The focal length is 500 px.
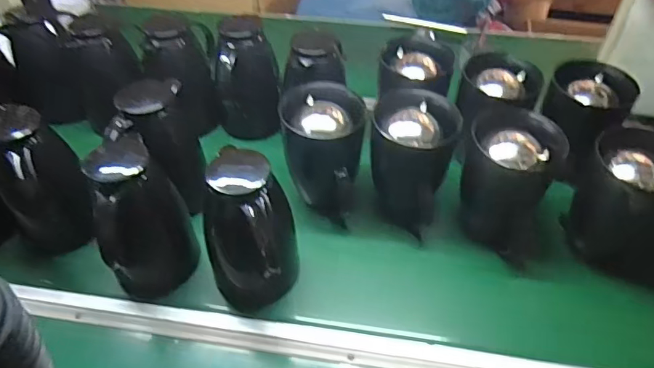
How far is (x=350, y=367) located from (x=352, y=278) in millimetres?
205

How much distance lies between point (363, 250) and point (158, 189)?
0.35 metres

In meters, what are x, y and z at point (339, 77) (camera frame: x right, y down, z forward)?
(0.020, -0.180, 0.838)

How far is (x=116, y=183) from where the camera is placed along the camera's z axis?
60.1 centimetres

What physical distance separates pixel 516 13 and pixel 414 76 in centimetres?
104.4

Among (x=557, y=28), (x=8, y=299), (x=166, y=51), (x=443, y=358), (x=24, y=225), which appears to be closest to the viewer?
(x=8, y=299)

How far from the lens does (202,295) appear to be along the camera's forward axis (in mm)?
769

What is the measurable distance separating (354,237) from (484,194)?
225mm

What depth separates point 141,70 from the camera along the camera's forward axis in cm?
95.4

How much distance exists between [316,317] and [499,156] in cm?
40.1

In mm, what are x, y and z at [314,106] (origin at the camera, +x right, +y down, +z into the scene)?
(-20, -123, 784)

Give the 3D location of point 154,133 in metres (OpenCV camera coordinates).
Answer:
(-0.254, -0.074, 0.729)

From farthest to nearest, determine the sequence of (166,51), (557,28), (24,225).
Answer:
(557,28) → (166,51) → (24,225)

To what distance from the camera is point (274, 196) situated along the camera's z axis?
66.9 centimetres

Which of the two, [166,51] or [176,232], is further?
[166,51]

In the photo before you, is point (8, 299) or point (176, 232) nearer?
point (8, 299)

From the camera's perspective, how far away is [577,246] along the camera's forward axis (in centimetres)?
79.8

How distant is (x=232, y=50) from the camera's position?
2.760ft

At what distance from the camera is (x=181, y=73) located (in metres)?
0.90

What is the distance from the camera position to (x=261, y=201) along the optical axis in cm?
59.9

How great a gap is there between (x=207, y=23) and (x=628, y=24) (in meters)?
0.73

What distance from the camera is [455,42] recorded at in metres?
1.14
